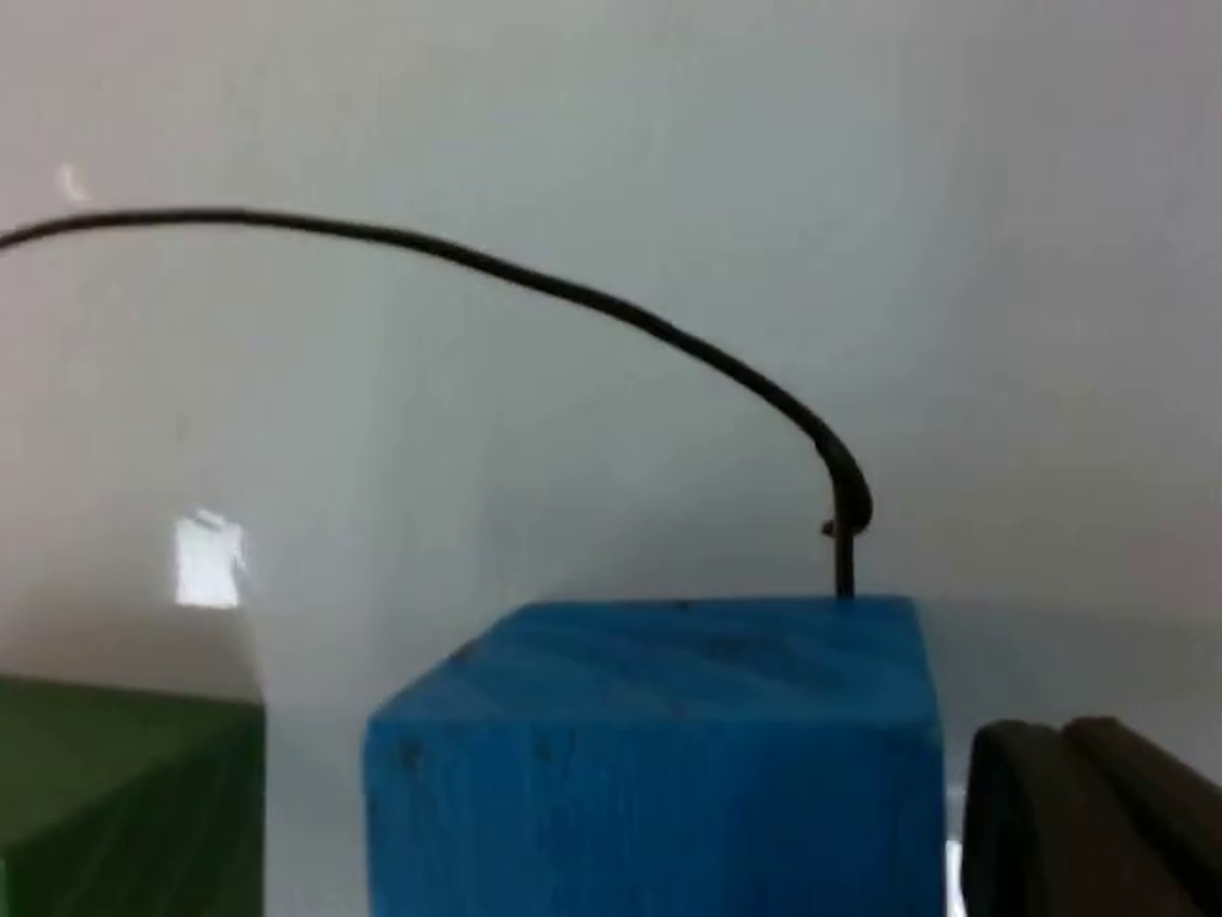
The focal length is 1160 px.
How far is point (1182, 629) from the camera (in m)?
0.135
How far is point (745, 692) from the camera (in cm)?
10.6
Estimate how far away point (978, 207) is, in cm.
13.6
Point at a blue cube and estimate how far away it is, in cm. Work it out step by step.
Location: (657, 753)
Edge pixels: (365, 757), (942, 757)
Apparent size = 942 - 365 = 577 px
Real size ~ 4.9 cm
Distance = focal length * real size / apparent size = 1160 * 4.9 / 577 = 9.9 cm
